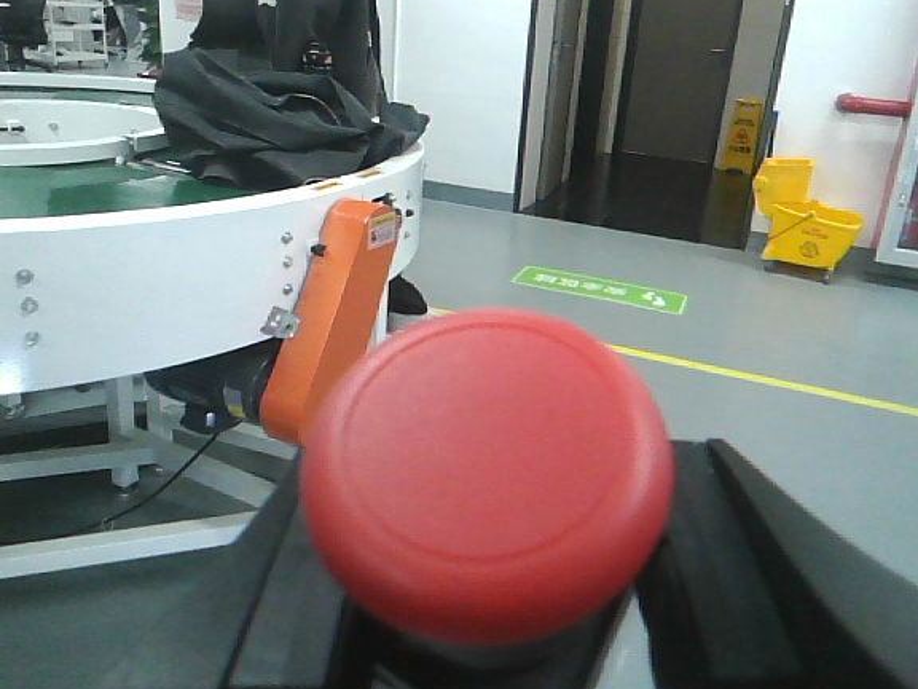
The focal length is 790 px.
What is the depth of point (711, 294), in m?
3.616
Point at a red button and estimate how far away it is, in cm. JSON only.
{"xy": [486, 492], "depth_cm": 7.4}
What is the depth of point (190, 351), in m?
1.224
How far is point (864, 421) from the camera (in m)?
2.554
